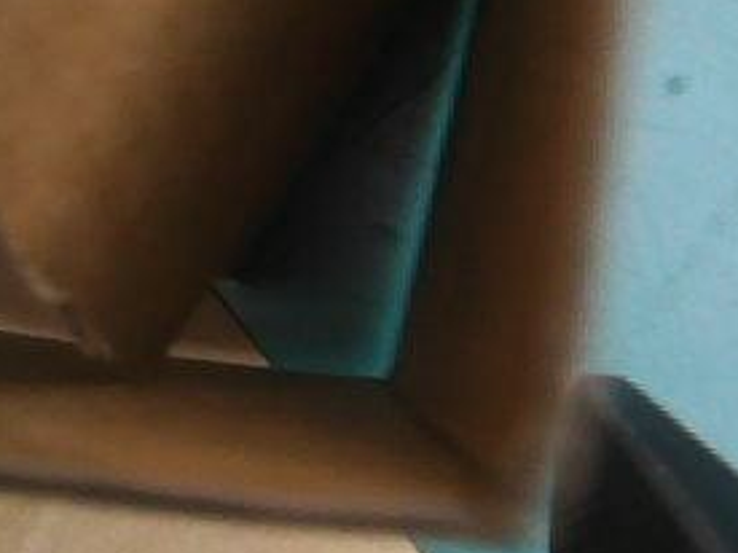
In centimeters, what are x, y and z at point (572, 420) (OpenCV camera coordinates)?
(1.7, 1.2, 11.8)

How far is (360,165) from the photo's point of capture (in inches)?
9.35

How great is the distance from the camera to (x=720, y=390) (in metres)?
0.24

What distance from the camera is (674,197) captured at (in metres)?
0.24

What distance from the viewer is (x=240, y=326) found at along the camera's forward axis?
0.23 meters

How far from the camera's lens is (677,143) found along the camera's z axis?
0.24 m

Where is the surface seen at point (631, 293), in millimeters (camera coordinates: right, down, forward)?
(45, 3, 236)

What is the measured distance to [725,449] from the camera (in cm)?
23.7

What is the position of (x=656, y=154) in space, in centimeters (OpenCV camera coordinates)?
(5.0, -2.2, 23.6)

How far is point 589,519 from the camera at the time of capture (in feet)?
0.38

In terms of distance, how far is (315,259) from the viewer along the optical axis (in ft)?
0.78

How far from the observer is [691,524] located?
97 millimetres
